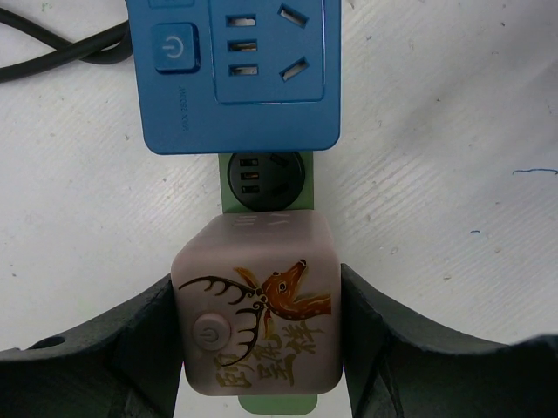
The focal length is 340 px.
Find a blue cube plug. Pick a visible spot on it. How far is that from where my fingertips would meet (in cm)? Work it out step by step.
Where the fingertips would meet: at (265, 268), depth ≈ 14.8 cm
Blue cube plug: at (239, 76), depth ≈ 9.5 cm
Forward = object depth − fingertip depth = 9.5 − 14.8 = -5.3 cm
Right of the fingertips ≈ -0.5 cm
Down from the fingertips ≈ -6.3 cm
Total distance = √(forward² + right² + down²) = √((-5.3)² + (-0.5)² + (-6.3)²) = 8.2 cm
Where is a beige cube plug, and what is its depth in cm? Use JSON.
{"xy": [256, 278], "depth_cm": 10.9}
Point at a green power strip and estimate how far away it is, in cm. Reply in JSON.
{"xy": [282, 404], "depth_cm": 19.3}
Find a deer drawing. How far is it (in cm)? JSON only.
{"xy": [280, 300], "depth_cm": 11.0}
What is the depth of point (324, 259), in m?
0.107
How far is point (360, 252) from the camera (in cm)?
19.9
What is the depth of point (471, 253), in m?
0.197
